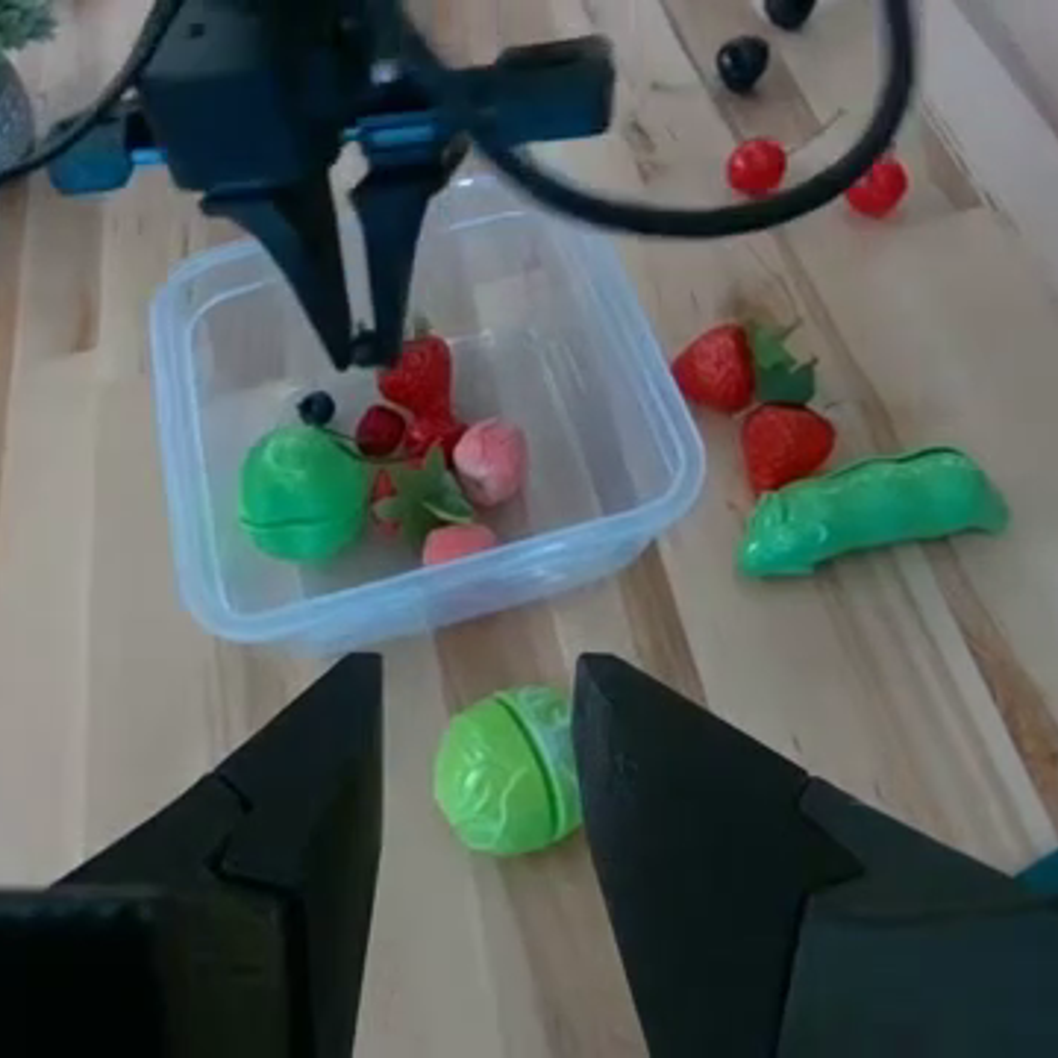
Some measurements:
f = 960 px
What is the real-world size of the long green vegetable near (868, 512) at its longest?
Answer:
8 centimeters
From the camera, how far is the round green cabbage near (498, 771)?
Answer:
29 centimeters
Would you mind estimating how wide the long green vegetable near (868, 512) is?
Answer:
3 centimeters
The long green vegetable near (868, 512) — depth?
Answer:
32 centimeters
